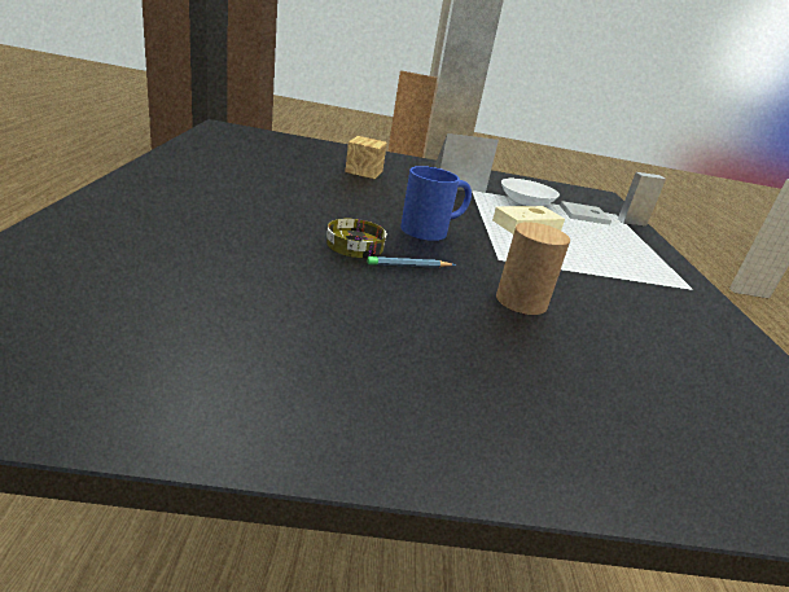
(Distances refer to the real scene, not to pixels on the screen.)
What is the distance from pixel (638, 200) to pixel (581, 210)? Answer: 0.103 m
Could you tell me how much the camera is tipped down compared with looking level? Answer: 28 deg
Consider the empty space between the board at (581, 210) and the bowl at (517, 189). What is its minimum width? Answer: 0.021 m
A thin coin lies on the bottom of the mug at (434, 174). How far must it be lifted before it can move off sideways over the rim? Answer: 0.079 m
